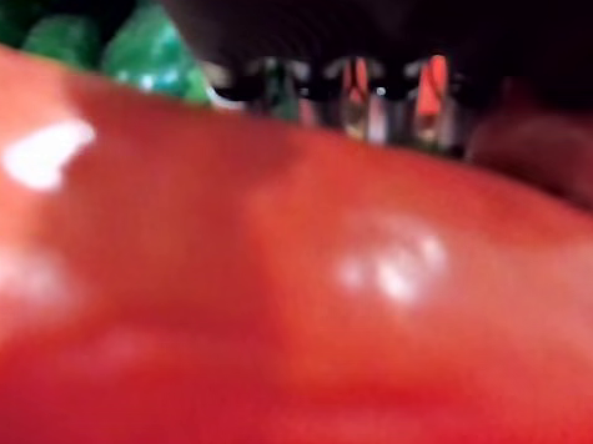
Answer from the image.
Say the depth of pixel (491, 149). I need it in mm. No need to be exact. Leave out the unit.
78
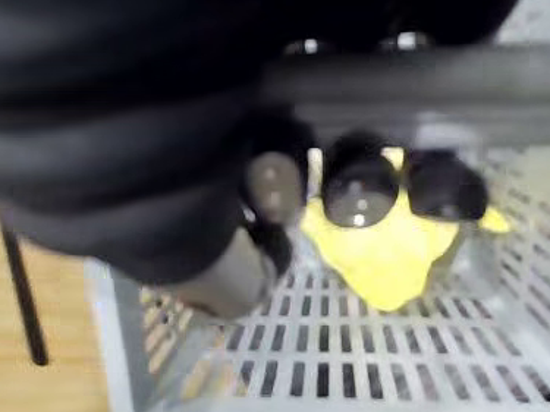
Say the depth of pixel (172, 264). I need it in mm. No need to be exact. Leave out the unit.
72
